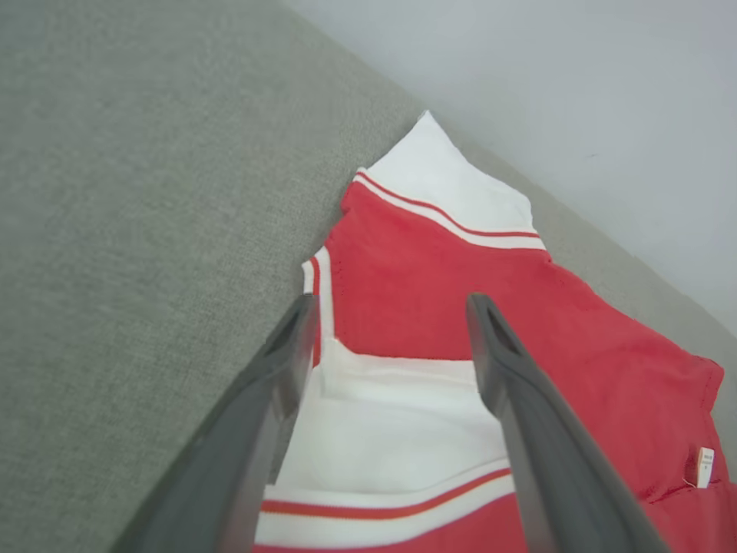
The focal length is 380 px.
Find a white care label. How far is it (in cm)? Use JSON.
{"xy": [704, 461], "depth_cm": 28.0}
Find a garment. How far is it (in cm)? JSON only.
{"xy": [397, 446], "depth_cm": 16.4}
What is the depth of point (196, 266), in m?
0.16
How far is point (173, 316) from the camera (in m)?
0.15
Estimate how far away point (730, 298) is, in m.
0.68
